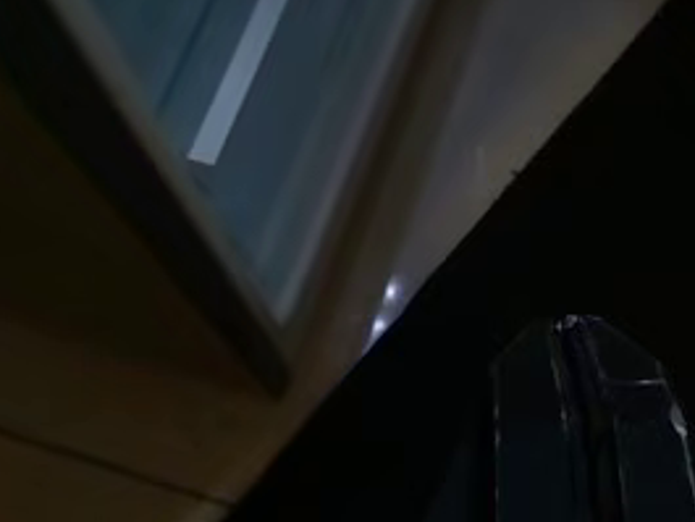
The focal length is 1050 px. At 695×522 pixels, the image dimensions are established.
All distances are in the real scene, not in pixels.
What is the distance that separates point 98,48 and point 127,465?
459 millimetres

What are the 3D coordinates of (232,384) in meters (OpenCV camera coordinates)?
(-0.072, 0.079, 0.691)

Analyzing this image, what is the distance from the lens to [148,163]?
0.35 m

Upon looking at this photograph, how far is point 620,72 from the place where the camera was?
2.435ft

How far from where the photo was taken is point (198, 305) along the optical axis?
0.48 m

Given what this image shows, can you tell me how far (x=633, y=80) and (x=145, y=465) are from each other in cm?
43.1

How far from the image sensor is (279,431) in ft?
2.28

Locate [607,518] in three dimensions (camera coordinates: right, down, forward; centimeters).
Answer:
(1.9, 1.9, 7.5)

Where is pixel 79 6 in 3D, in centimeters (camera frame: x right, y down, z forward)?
(-6.8, -6.6, 27.6)

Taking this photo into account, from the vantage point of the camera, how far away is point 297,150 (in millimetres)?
614

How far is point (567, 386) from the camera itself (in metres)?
0.09

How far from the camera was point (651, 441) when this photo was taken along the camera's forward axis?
7.9cm

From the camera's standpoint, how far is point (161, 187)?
0.37 metres

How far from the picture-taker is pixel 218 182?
487 mm
